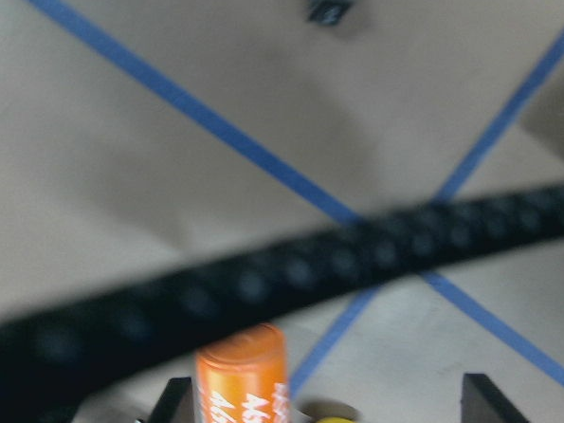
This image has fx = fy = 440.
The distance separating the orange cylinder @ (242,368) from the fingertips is 0.07 meters.
